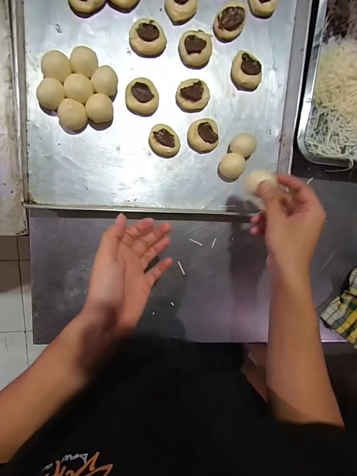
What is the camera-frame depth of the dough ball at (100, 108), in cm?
39.8
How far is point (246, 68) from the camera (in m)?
0.404
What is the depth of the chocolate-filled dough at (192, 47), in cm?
40.2
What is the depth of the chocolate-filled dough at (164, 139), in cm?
42.2
